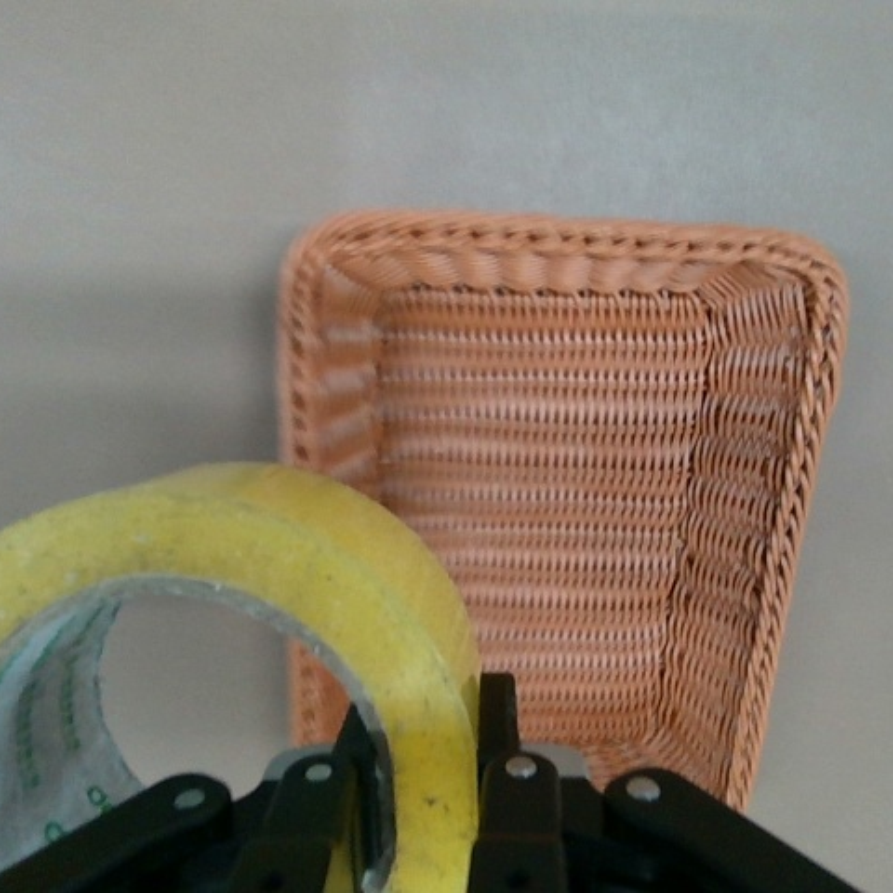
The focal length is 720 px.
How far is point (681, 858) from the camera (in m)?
0.10
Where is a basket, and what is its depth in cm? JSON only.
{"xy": [585, 400], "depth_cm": 36.6}
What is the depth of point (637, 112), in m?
0.33
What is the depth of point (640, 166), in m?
0.34
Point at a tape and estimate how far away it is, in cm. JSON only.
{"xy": [2, 758], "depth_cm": 13.5}
